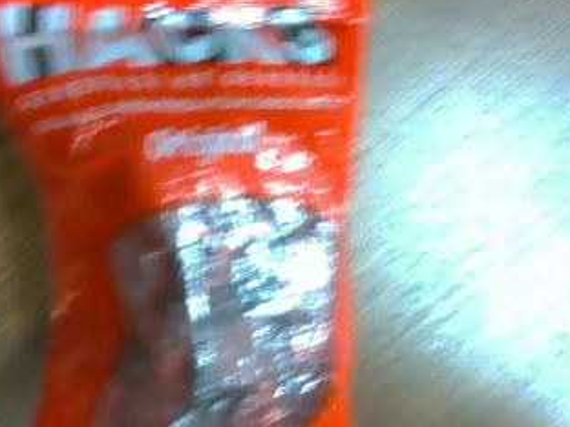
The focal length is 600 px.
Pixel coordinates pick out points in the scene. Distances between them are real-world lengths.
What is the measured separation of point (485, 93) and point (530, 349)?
102 millimetres

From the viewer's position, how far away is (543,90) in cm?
22.6

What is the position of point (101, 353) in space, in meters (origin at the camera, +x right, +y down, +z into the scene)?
(-0.050, 0.038, 0.156)

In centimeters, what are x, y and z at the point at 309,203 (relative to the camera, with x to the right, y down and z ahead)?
(0.6, -0.2, 16.1)

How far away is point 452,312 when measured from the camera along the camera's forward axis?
22.7cm

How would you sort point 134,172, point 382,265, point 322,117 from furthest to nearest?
point 382,265
point 322,117
point 134,172

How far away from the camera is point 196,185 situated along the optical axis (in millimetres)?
147

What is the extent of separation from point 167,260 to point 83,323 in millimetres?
36

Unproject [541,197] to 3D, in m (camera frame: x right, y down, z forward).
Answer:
(0.094, -0.005, 0.233)

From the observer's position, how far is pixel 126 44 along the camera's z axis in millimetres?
146

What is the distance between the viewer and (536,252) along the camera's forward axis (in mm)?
236

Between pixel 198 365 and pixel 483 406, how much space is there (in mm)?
142

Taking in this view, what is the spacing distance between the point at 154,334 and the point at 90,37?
75mm

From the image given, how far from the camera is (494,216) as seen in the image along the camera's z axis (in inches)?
8.92

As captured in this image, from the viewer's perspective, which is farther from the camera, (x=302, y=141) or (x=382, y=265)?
(x=382, y=265)

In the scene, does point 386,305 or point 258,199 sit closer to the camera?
point 258,199

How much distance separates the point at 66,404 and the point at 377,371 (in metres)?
0.113

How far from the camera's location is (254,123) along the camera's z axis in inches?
6.19

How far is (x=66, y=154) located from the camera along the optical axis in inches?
5.78

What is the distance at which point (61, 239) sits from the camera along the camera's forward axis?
156mm

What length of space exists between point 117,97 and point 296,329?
0.247ft

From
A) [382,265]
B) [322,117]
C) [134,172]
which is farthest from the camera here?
[382,265]

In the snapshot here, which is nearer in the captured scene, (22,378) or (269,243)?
(269,243)
